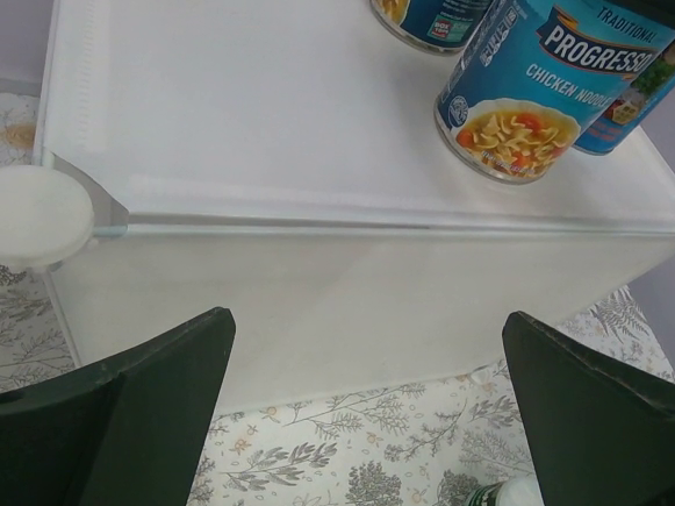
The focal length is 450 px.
Q: How far are you from the soup can near (x=553, y=54)? Measure from the fingertips. (in millimetres)
A: 156
